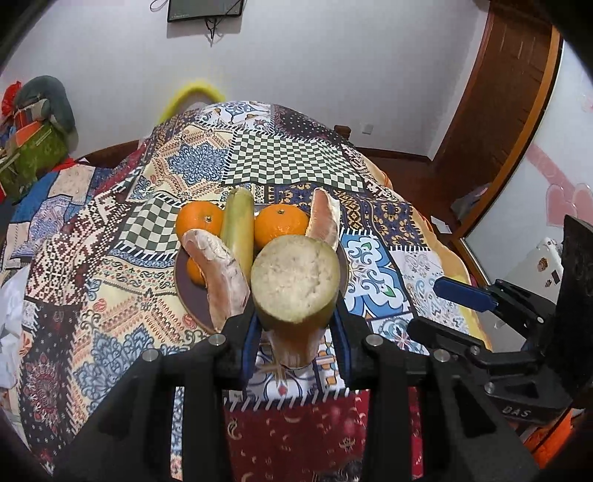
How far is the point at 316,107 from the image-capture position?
1.362 metres

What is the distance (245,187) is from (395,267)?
0.854 feet

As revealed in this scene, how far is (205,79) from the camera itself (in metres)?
1.000

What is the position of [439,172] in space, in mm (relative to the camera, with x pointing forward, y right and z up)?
(1856, 1389, 650)

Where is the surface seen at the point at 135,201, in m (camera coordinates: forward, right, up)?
(0.297, -0.262, 0.062)

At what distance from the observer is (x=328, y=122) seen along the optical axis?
148.6 cm

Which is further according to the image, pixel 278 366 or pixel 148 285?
pixel 148 285

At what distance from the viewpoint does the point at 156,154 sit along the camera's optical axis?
0.351 m

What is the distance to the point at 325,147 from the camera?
516mm

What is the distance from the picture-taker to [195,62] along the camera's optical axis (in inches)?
35.01

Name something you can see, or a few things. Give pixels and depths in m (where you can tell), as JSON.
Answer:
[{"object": "wooden door", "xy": [493, 85]}, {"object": "dark plate", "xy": [192, 296], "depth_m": 0.207}]

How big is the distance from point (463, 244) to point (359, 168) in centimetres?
108.8

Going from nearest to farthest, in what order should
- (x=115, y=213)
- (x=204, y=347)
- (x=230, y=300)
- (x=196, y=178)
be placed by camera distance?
(x=204, y=347) → (x=230, y=300) → (x=115, y=213) → (x=196, y=178)

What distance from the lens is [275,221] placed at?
240 millimetres

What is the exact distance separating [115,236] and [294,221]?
0.244 m

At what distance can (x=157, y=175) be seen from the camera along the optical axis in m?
0.347

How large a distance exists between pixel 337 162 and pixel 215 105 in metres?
0.356

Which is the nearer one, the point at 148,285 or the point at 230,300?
the point at 230,300
